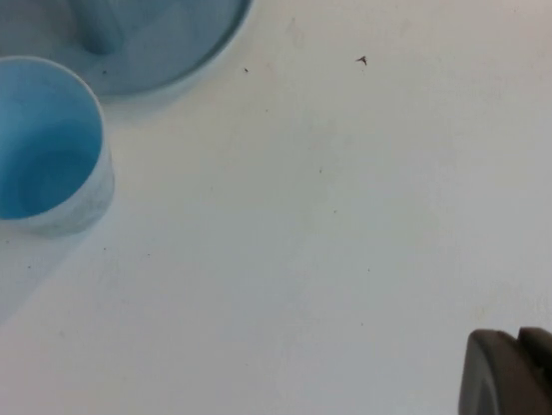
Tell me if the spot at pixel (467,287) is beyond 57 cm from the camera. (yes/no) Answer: No
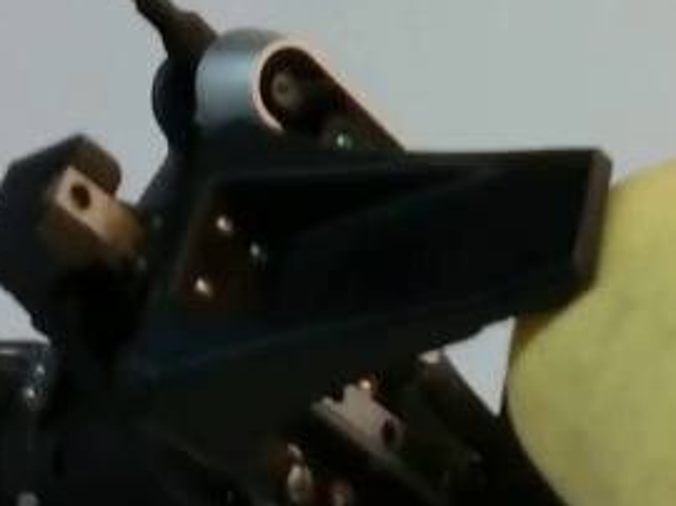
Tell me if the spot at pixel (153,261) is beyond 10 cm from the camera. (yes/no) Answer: Yes
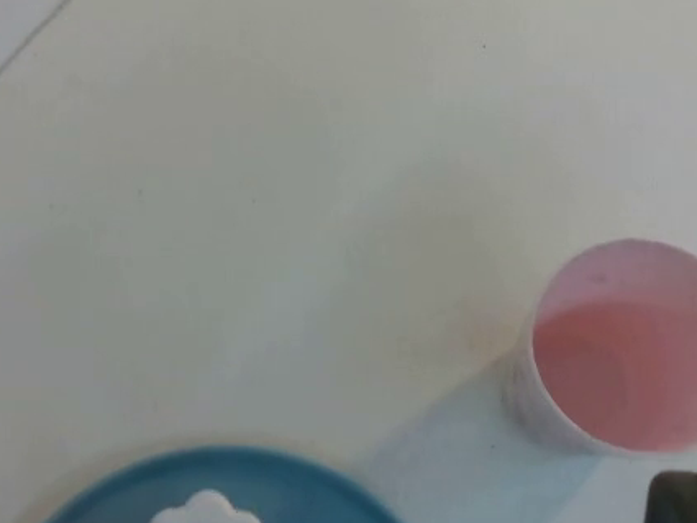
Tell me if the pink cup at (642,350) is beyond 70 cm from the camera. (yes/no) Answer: No
